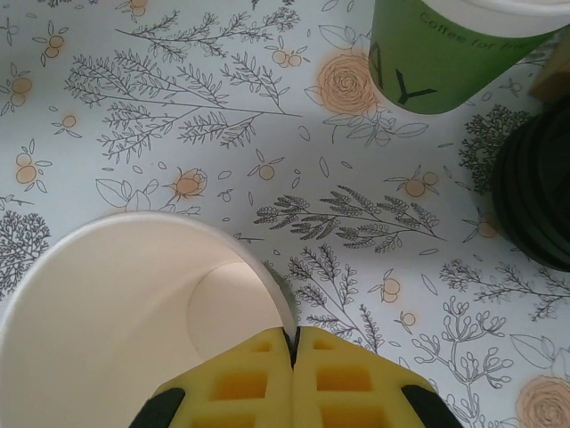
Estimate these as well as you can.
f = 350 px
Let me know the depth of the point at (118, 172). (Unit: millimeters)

~216 millimetres.

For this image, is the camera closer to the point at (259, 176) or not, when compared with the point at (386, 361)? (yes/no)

No.

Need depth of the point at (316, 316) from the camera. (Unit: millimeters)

~199 millimetres.

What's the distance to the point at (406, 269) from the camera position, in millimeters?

~201 millimetres.

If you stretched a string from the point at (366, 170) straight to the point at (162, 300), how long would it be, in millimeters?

~135 millimetres.

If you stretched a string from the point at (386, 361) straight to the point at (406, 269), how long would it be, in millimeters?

~138 millimetres.

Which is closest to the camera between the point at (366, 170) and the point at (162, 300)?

The point at (162, 300).

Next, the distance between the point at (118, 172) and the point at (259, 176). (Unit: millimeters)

~89 millimetres.

